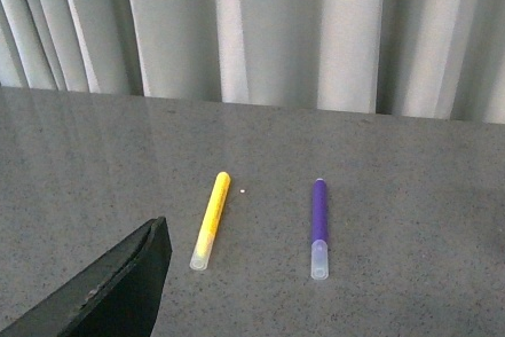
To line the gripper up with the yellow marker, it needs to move 10.6 centimeters to the left.
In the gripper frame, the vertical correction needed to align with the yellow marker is 23.1 centimeters down.
